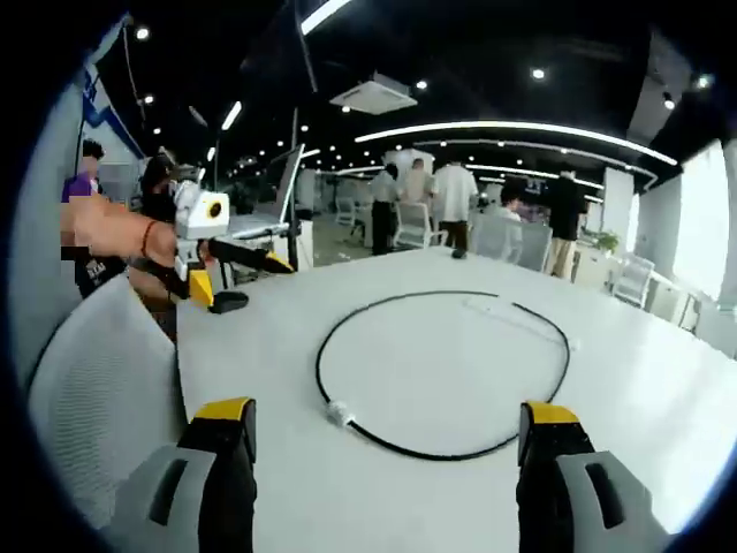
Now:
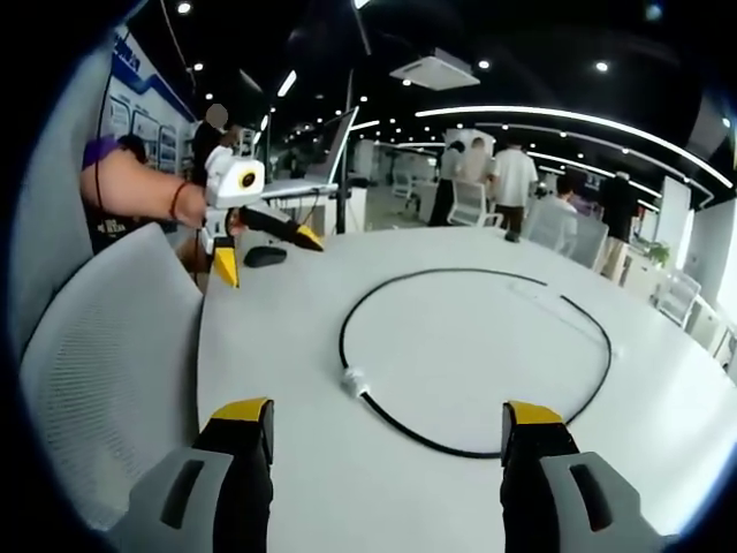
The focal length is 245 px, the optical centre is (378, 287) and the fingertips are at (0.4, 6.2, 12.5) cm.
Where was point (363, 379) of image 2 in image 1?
[347, 410]
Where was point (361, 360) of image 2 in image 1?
[341, 391]
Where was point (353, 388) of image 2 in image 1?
[339, 419]
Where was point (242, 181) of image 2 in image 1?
[210, 211]
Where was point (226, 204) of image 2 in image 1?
[196, 235]
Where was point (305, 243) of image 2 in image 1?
[276, 268]
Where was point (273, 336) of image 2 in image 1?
[252, 377]
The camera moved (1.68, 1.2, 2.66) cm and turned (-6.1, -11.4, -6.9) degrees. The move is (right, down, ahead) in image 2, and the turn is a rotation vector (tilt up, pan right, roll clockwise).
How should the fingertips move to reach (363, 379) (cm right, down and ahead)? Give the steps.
In image 1: (347, 410)
Lens distortion: too large to triangulate
Depth ≈ 23.8 cm
Right of the camera ≈ -1.6 cm
Down from the camera ≈ 9.5 cm
From the fingertips = (right, down, depth) - fingertips = (-1.6, 9.5, 23.8) - (0.4, 6.2, 12.5) = (-2.0, 3.3, 11.3) cm
Between the fingers? no
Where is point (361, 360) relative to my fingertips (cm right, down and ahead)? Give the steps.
In image 1: (341, 391)
Lens distortion: too large to triangulate
Depth ≈ 27.3 cm
Right of the camera ≈ -2.1 cm
Down from the camera ≈ 8.4 cm
From the fingertips = (right, down, depth) - fingertips = (-2.1, 8.4, 27.3) - (0.4, 6.2, 12.5) = (-2.5, 2.2, 14.8) cm
Between the fingers? no
